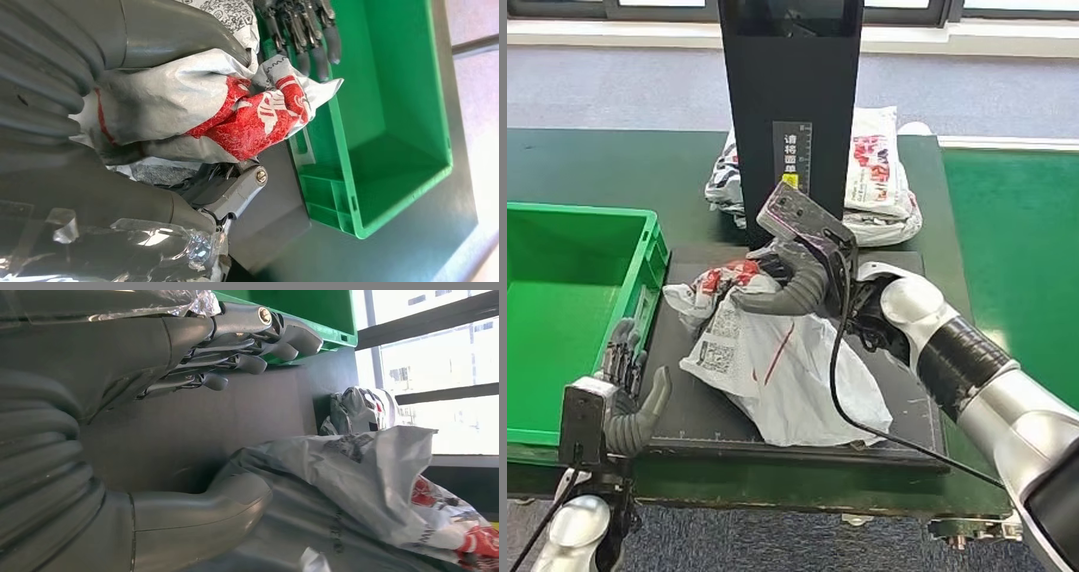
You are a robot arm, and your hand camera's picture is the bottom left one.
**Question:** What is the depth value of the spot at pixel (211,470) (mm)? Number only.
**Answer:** 246

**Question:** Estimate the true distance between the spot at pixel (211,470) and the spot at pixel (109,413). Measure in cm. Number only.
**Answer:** 10.3

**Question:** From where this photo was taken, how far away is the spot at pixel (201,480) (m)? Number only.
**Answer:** 0.236

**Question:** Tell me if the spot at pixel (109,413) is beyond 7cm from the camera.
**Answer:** Yes.

